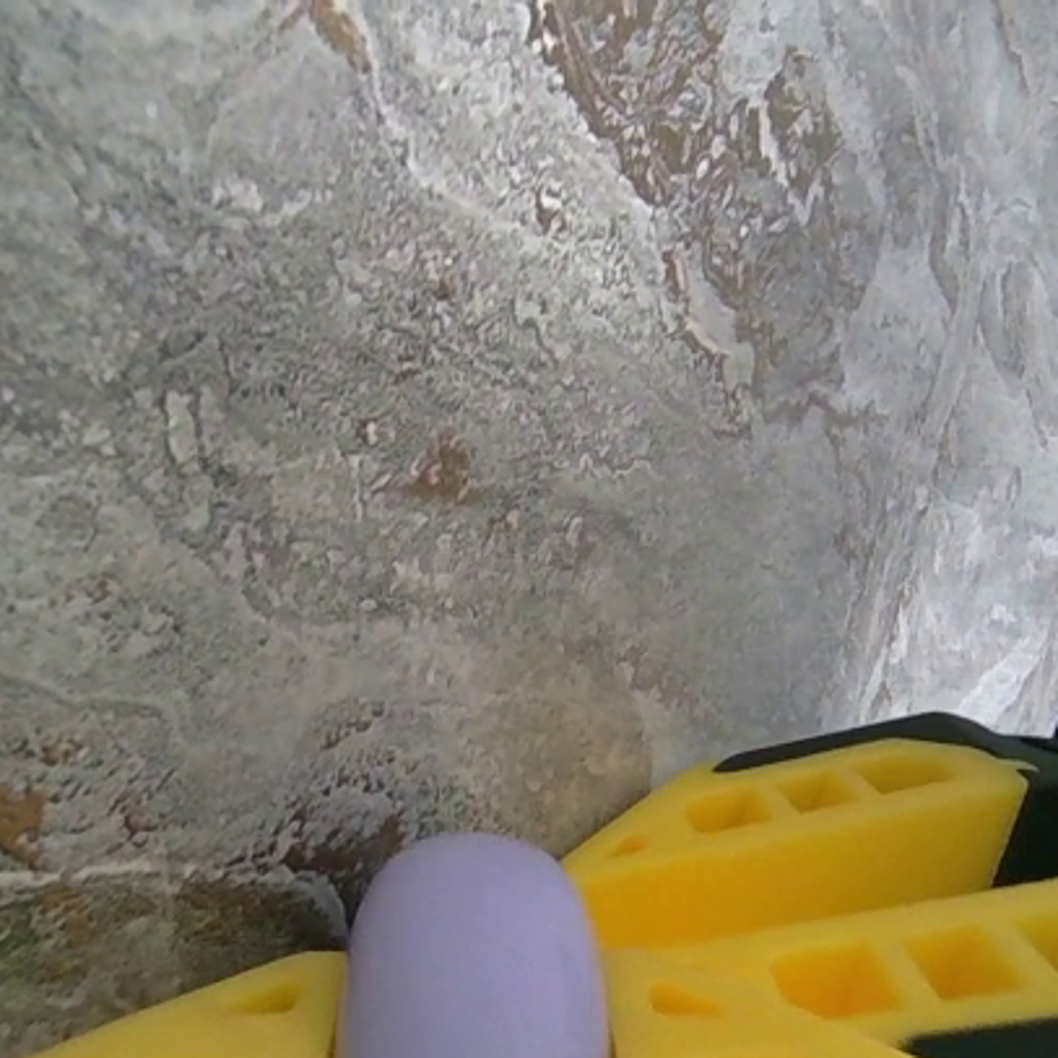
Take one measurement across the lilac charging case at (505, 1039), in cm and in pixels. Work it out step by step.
True size ~ 1.9 cm
Edge pixels: (339, 1039), (609, 1039)
Size in the image = 609 - 339 = 270 px
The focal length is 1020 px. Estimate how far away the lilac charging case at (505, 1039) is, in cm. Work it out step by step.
Distance = focal length * true size / size in the image = 1020 * 1.9 / 270 = 7.2 cm
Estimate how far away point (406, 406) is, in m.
0.091
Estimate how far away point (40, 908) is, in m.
0.073
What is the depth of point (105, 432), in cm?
6.9
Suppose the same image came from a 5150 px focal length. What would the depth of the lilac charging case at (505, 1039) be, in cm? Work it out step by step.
Distance = focal length * true size / size in the image = 5150 * 1.9 / 270 = 36.2 cm
